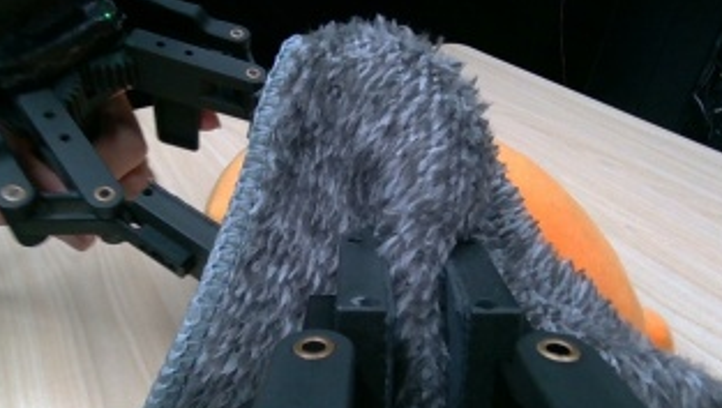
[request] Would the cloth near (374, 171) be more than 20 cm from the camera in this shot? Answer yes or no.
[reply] No
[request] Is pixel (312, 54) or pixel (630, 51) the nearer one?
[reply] Pixel (312, 54) is closer to the camera.
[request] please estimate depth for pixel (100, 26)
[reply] I'd say 17.7 cm.
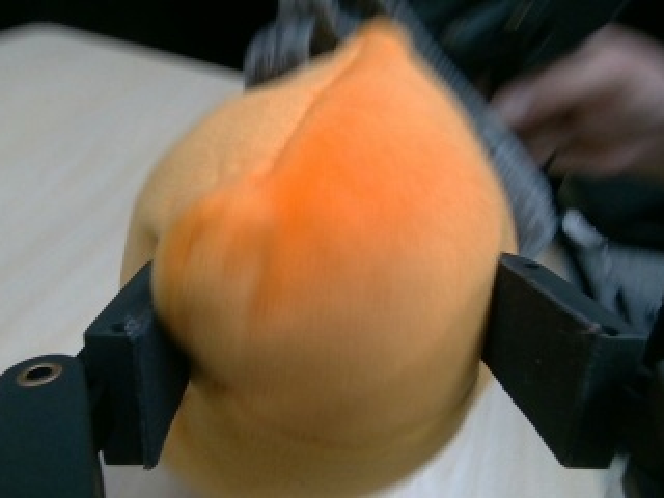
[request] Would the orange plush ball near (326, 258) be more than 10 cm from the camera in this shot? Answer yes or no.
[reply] No
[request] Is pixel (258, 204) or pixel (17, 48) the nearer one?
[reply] Pixel (258, 204) is closer to the camera.
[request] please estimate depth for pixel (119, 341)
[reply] I'd say 6.5 cm.
